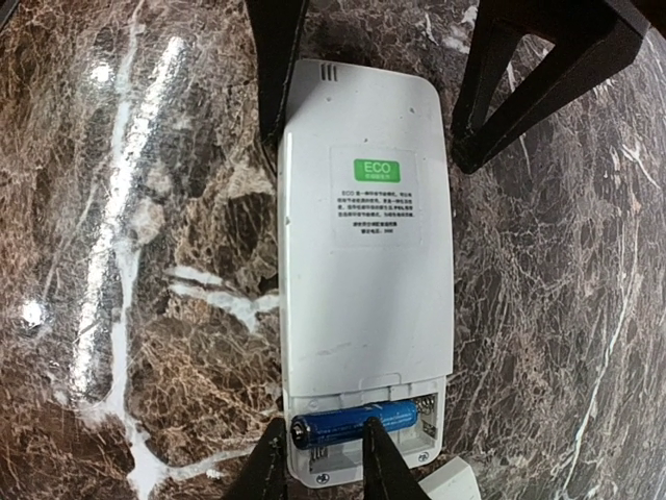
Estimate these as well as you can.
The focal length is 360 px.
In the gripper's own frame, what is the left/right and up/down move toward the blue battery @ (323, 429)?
Left by 0.0 centimetres, up by 0.6 centimetres
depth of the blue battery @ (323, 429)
Approx. 8.8 centimetres
